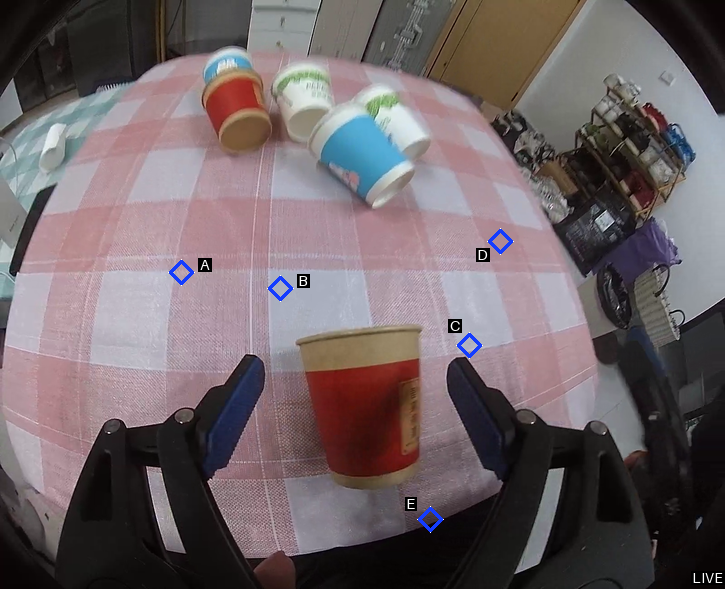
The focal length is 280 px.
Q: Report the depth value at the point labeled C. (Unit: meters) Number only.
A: 0.224
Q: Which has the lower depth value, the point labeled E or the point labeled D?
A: point labeled E
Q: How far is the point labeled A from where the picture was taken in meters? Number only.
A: 0.187
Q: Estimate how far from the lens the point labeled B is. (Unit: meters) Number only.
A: 0.203
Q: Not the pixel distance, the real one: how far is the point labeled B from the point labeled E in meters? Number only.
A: 0.216
